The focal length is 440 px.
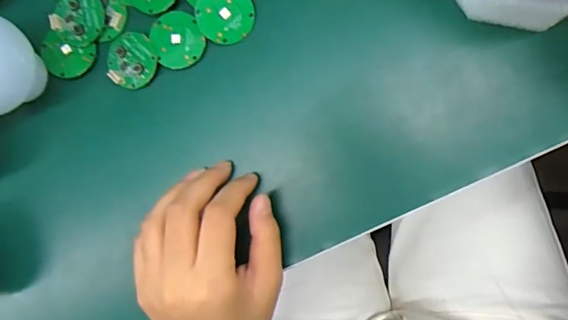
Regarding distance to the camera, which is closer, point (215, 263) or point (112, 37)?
point (215, 263)

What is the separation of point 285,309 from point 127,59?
0.267 metres

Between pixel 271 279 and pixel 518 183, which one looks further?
pixel 518 183

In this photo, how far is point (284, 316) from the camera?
417mm

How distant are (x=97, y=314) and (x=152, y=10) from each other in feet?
0.682

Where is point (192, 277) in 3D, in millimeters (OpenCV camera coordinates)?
(-47, 60, 229)

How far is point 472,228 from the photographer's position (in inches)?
16.67

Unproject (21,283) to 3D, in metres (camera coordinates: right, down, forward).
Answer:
(-0.177, 0.083, 0.299)

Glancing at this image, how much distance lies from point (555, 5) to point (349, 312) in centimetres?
33.1

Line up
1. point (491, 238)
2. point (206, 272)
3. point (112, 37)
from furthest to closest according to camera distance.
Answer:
point (491, 238)
point (112, 37)
point (206, 272)

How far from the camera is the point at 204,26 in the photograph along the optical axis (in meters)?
0.270

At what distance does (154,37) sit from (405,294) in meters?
0.365

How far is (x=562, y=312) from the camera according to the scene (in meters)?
0.425

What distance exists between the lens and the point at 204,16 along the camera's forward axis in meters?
0.268

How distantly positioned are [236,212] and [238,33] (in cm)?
11.2

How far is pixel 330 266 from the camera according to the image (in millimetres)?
449

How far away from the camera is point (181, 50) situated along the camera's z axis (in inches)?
10.78

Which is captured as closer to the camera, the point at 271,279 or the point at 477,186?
the point at 271,279

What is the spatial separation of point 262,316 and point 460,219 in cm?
25.3

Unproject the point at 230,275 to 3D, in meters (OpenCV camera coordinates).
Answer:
(-0.028, 0.060, 0.231)

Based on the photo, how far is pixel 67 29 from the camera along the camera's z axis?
28.0 centimetres

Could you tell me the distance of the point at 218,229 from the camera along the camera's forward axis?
23.5 cm

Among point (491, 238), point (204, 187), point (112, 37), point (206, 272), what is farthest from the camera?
point (491, 238)
